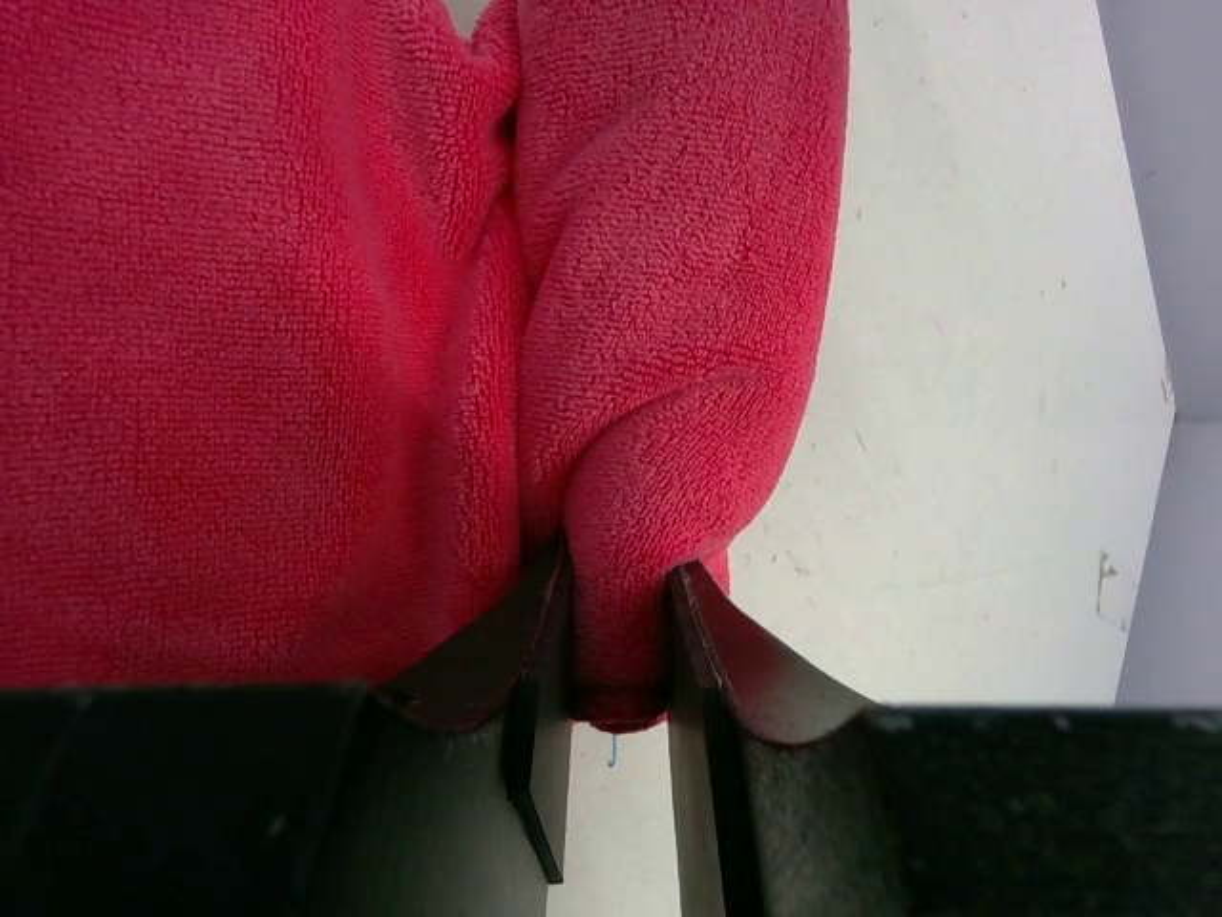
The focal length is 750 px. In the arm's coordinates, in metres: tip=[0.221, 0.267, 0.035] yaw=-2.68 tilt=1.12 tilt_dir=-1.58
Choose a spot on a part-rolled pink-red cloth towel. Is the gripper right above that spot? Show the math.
Part-rolled pink-red cloth towel: at (384, 300)
Going straight down, the gripper lands at: (529, 554)
Gap right in the image ≈ -0.047 m
Gap up in the image ≈ 0.044 m
Image right, in the arm's axes = (cos(yaw), sin(yaw)) = (cos(-2.68), sin(-2.68)) = (-0.895, -0.445)
Image up, in the arm's axes = (-sin(yaw), cos(yaw)) = (0.445, -0.895)
Move = gap right * image right + gap up * image up = -0.047 * (-0.895, -0.445) + 0.044 * (0.445, -0.895) = (0.062, -0.018) m
Goal = tip + move = (0.221, 0.267) + (0.062, -0.018) = (0.283, 0.249) m
Length of the move = sqrt(0.062^2 + (-0.018)^2) = 0.065 m
Lined up (within 0.02 m)? 0.065 >= 0.02, so no
